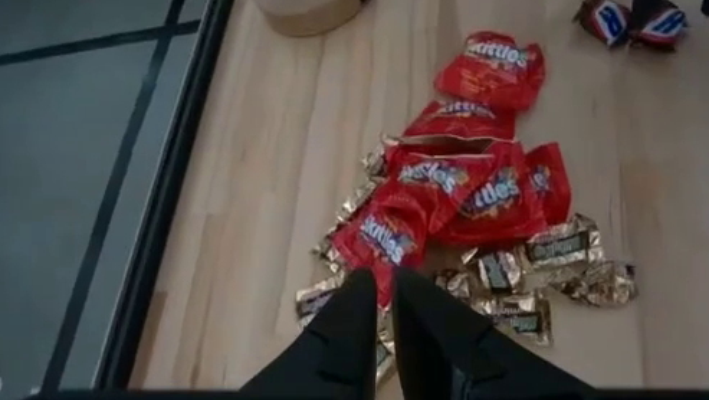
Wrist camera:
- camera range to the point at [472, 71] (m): 0.400
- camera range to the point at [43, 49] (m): 2.220
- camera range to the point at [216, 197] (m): 0.446
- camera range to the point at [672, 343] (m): 0.292
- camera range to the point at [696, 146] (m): 0.336
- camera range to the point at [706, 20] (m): 0.372
